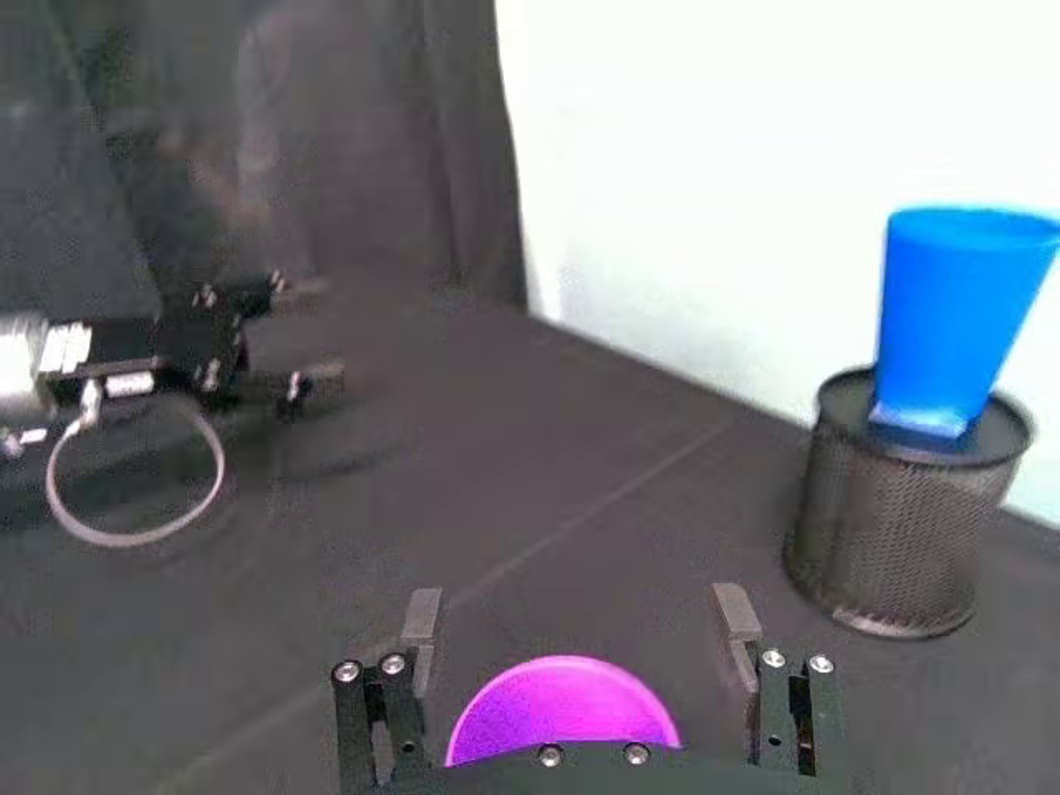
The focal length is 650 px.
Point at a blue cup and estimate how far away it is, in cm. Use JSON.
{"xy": [966, 269], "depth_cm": 24.1}
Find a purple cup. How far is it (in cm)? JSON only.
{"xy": [587, 704], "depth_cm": 20.2}
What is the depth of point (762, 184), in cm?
72.0
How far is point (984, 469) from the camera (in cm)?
25.2
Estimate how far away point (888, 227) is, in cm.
26.5
